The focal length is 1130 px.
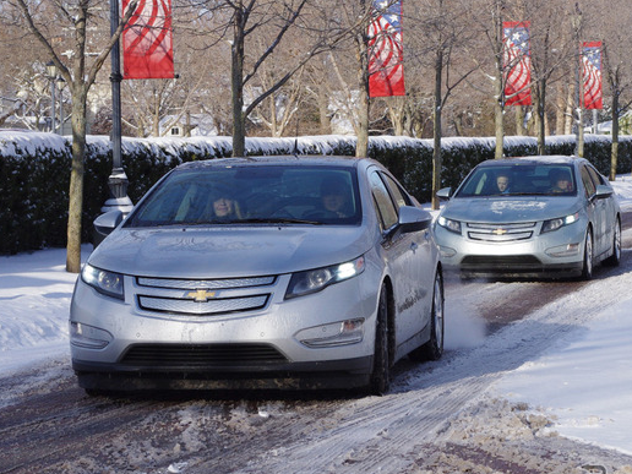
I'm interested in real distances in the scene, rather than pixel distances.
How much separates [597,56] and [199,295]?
3647 cm

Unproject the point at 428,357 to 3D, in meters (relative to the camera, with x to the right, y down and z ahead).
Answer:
(0.85, 0.91, 8.58)

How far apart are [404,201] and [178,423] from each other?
3306mm

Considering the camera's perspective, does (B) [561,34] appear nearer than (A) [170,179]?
No

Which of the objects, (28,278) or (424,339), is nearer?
(424,339)

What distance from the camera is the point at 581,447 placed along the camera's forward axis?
557 cm

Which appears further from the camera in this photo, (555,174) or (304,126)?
(304,126)

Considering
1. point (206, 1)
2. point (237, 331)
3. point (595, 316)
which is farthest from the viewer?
point (206, 1)

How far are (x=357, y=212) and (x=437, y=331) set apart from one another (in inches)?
66.6

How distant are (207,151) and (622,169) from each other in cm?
4081

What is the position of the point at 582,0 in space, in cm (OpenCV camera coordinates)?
(883, -784, 3721)

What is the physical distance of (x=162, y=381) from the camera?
6.66 m

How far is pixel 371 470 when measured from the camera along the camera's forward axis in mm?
5248

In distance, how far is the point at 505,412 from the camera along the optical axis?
20.9ft

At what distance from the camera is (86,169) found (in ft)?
58.9

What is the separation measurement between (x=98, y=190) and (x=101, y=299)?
11929mm

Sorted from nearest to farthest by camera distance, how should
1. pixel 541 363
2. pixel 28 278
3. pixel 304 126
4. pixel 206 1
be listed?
pixel 541 363
pixel 28 278
pixel 206 1
pixel 304 126

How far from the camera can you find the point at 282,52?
47757 mm

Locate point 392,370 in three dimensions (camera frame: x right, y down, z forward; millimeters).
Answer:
(554, 967, 8174)

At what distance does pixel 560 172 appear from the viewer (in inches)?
603

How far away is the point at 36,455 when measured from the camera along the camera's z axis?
5.76 metres

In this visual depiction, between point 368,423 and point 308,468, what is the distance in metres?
1.01

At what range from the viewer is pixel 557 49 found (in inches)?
1411
